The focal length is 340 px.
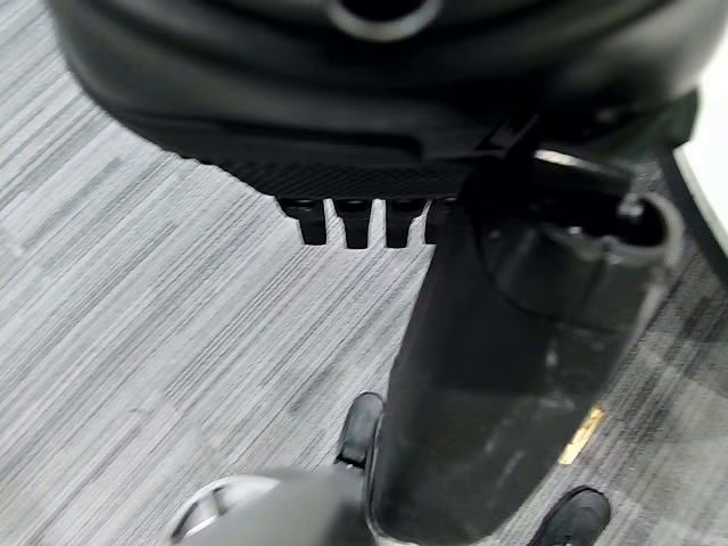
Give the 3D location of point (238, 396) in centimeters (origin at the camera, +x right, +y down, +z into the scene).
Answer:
(-24.7, 19.3, 59.6)

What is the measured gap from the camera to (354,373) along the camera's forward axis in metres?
0.597

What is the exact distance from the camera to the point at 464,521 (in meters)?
0.073

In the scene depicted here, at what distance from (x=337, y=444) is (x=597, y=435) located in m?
0.424

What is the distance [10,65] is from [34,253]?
1.793 feet

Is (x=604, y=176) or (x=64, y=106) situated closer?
(x=604, y=176)

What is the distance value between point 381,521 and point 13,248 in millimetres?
969

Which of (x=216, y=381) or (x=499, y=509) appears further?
(x=216, y=381)

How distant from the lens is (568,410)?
0.177ft

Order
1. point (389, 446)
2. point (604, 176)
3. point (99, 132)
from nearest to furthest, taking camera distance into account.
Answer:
point (604, 176)
point (389, 446)
point (99, 132)

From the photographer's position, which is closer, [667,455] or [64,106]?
[667,455]

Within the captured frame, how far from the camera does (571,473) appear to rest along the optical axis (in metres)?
0.546

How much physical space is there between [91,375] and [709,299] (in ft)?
3.610

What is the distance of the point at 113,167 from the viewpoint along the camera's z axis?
2.360ft

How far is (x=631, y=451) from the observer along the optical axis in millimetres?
550

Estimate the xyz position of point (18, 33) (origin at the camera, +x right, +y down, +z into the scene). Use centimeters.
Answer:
(-93.4, -64.7, 85.0)

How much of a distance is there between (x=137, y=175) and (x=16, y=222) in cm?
26.9

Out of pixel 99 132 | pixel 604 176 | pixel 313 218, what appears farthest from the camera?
pixel 99 132

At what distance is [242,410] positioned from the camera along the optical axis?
591mm

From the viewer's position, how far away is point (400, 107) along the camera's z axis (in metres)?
0.052

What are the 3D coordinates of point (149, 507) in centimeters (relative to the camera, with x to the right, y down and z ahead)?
(-38.1, 36.8, 56.4)

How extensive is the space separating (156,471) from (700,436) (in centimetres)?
89.4

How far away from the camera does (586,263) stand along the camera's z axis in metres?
0.044
